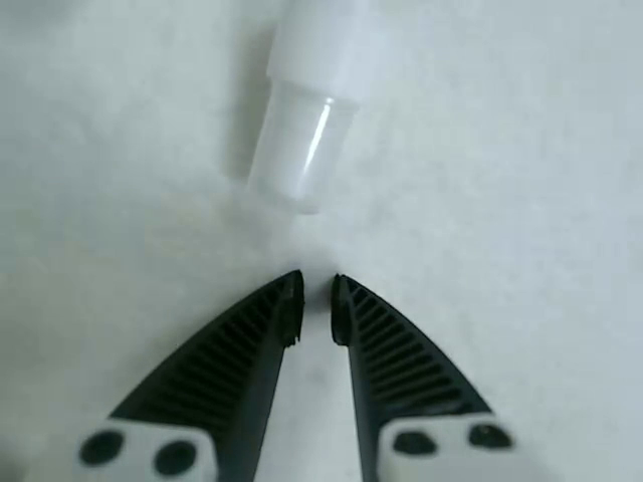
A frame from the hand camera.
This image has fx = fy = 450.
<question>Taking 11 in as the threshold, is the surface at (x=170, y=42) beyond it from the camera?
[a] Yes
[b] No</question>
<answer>b</answer>
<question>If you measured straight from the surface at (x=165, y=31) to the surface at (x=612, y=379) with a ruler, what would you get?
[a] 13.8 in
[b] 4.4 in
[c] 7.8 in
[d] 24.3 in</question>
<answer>c</answer>
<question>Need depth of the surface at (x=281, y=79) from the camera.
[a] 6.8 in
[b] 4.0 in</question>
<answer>b</answer>
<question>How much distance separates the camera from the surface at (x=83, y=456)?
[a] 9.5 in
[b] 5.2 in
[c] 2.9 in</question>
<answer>c</answer>
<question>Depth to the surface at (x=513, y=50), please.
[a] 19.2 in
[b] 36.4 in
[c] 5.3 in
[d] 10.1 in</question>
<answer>c</answer>
